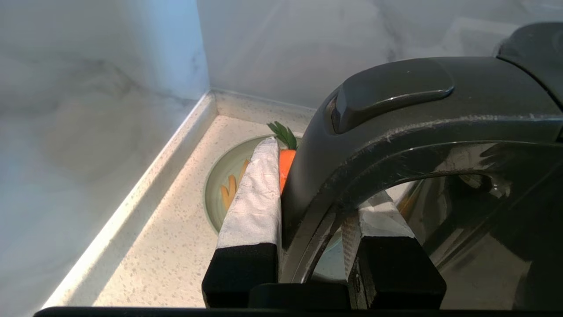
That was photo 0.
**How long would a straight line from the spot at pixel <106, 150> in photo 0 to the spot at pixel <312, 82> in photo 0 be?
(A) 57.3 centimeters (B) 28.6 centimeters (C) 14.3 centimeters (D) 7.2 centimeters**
(B) 28.6 centimeters

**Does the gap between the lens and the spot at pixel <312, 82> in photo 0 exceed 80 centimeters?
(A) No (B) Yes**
(A) No

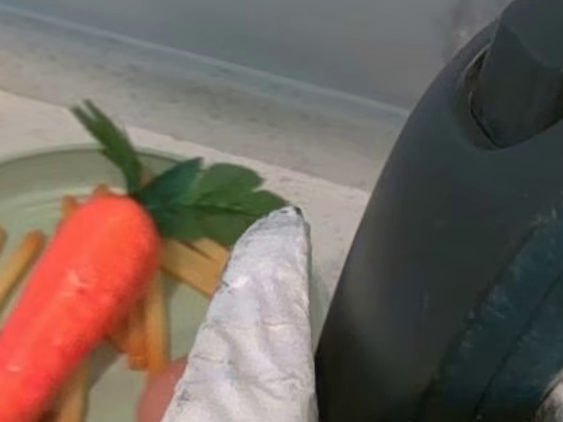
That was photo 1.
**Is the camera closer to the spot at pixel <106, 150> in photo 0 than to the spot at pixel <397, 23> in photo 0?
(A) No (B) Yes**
(B) Yes

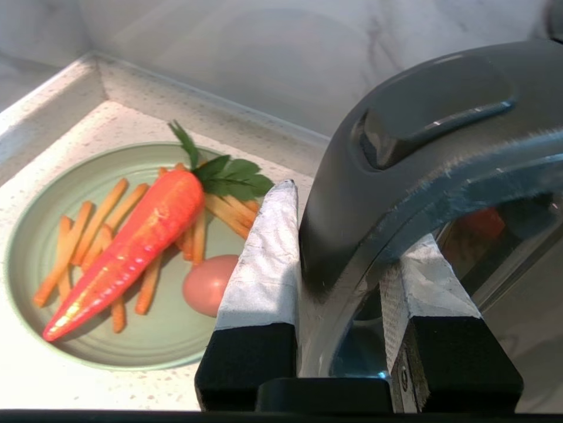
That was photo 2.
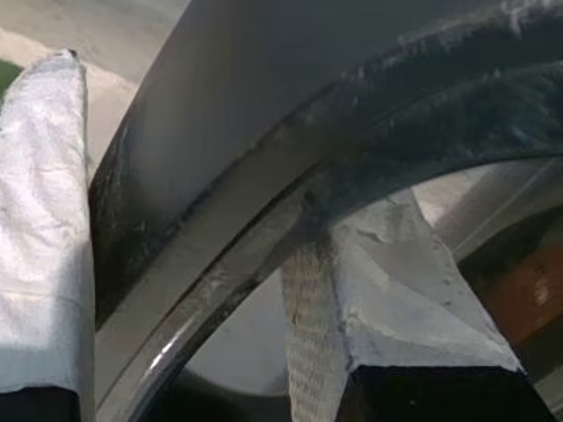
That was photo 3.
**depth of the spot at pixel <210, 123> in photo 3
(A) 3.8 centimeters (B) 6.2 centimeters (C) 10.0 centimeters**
(C) 10.0 centimeters

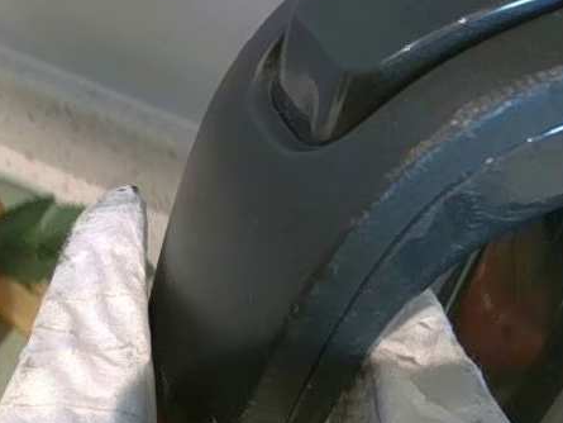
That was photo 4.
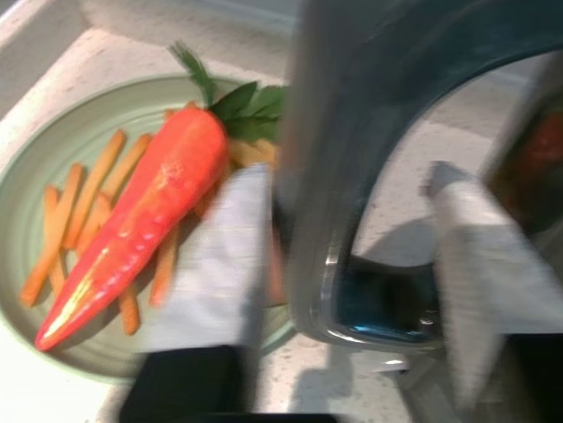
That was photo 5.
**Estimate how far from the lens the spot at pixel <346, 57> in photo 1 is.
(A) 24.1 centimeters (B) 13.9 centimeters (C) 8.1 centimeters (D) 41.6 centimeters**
(D) 41.6 centimeters

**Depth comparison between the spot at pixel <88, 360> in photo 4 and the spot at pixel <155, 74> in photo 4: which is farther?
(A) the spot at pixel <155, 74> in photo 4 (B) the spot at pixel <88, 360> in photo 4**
(A) the spot at pixel <155, 74> in photo 4

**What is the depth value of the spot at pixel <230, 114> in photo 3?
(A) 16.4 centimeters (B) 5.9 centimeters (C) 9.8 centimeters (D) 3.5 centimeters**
(C) 9.8 centimeters

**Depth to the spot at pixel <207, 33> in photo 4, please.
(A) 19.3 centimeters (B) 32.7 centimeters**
(B) 32.7 centimeters

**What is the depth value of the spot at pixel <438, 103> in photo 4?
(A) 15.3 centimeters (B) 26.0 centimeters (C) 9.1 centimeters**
(C) 9.1 centimeters

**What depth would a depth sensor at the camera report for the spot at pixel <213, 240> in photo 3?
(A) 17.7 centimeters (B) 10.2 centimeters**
(B) 10.2 centimeters

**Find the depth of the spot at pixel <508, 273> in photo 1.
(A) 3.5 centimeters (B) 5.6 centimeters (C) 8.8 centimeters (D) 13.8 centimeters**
(C) 8.8 centimeters

